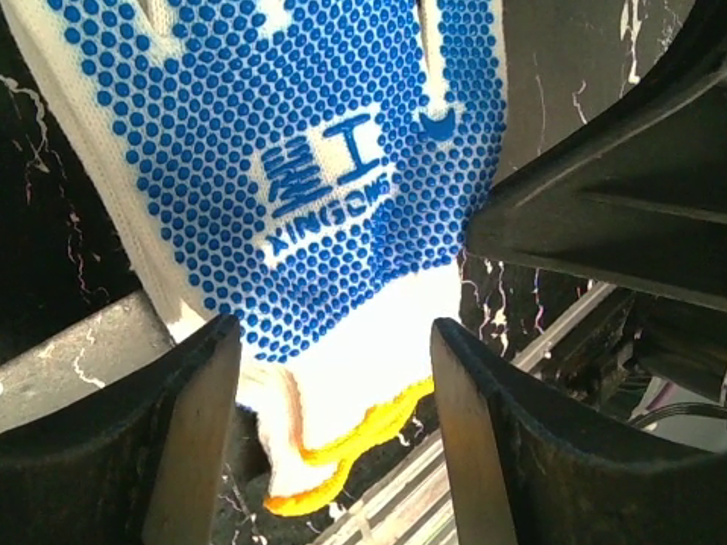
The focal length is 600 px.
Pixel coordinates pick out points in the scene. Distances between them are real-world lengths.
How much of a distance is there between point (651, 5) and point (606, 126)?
16.0 cm

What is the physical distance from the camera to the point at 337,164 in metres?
0.170

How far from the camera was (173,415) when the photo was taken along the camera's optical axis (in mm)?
90

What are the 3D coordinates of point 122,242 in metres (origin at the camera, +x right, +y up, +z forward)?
(-0.062, 0.008, 0.150)

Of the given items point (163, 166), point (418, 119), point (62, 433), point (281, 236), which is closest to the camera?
point (62, 433)

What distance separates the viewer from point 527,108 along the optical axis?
0.813 ft

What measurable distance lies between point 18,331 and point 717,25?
210 mm

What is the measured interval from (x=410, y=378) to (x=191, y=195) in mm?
105

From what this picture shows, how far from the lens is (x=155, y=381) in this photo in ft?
0.319

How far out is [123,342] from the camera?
160mm

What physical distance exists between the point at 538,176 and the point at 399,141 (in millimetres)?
43

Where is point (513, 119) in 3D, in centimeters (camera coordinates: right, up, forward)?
(6.1, 6.3, 24.4)

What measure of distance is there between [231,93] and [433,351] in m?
0.079

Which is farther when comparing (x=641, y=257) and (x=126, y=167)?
(x=641, y=257)

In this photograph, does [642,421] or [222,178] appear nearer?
[222,178]

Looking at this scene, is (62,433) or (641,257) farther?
(641,257)

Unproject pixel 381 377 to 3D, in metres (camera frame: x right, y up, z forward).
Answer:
(0.006, -0.035, 0.200)

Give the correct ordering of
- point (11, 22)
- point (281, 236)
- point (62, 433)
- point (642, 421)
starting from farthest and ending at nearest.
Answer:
point (642, 421) > point (281, 236) > point (11, 22) > point (62, 433)

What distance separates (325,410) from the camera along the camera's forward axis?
0.188 m

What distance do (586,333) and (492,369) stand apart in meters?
0.259

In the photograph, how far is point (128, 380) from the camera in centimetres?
9.9

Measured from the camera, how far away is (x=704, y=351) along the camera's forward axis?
13.46 inches

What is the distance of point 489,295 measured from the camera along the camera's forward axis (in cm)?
27.4
